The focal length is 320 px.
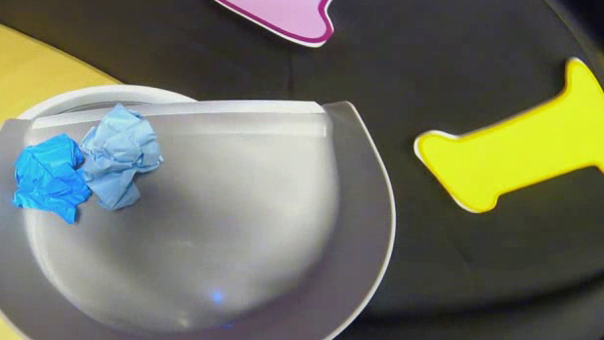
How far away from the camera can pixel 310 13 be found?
0.261 metres

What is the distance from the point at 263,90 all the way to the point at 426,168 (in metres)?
0.214

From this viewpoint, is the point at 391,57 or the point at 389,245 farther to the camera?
the point at 391,57

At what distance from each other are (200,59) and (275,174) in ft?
0.857

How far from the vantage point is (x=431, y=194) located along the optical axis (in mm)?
373

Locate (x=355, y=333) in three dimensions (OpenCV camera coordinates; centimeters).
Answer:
(14.7, 37.6, 58.8)

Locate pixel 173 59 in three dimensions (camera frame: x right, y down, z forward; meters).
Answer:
(-0.149, -0.168, 0.358)

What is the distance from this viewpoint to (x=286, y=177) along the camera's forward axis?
16.5cm

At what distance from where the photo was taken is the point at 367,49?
0.905 ft

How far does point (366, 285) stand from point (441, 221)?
31.7 centimetres

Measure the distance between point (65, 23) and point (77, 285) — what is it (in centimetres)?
46.2

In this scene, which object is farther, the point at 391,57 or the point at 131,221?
the point at 391,57

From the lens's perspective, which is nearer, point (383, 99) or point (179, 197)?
point (179, 197)

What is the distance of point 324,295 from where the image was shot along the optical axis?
5.09 inches

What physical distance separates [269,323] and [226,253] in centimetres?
4.4

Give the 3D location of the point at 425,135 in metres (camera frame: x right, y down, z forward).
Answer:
(0.138, -0.045, 0.321)

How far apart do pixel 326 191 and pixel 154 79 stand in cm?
35.0

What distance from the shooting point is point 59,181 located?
0.407ft

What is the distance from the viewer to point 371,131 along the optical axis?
1.139 ft

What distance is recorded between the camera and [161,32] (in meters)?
0.326

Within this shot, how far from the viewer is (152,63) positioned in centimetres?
37.4
